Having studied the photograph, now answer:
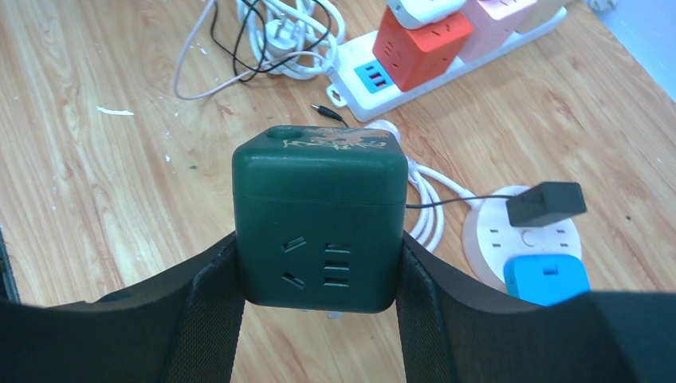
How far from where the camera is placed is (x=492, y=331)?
0.05m

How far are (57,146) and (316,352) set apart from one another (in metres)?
0.29

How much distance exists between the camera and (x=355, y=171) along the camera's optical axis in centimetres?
10.2

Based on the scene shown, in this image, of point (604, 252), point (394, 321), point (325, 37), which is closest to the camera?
point (394, 321)

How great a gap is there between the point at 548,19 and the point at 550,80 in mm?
69

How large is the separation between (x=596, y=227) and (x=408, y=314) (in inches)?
13.63

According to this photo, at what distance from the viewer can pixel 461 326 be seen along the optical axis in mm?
64

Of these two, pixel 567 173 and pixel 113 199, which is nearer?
pixel 113 199

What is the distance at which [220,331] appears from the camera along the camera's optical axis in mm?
105

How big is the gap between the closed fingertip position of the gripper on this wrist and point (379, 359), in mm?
184

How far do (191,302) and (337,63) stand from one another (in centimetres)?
30.0

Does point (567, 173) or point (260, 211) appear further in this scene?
point (567, 173)

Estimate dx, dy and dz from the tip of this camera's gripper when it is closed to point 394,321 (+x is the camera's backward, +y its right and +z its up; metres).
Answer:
(-0.144, 0.057, -0.093)

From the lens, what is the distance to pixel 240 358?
0.879 feet

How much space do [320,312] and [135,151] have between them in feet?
0.72

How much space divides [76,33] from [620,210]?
0.59m

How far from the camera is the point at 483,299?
72 mm

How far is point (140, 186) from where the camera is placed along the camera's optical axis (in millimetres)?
302

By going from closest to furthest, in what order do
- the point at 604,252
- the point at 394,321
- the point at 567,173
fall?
the point at 394,321 < the point at 604,252 < the point at 567,173

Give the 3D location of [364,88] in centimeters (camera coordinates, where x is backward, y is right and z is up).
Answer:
(-33.3, 2.9, 9.8)

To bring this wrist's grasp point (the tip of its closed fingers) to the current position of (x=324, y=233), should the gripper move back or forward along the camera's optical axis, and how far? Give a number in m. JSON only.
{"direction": "back", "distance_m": 0.041}

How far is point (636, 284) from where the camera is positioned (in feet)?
1.10

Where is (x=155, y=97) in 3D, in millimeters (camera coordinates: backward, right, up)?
(-333, -175, 89)

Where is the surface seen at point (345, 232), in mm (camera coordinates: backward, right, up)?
(-108, 3, -14)

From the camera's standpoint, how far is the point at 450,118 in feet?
1.22

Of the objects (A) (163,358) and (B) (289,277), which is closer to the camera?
(A) (163,358)

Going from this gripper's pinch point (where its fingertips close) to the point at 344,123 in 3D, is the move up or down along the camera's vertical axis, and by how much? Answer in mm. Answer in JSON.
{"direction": "up", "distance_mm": 85}
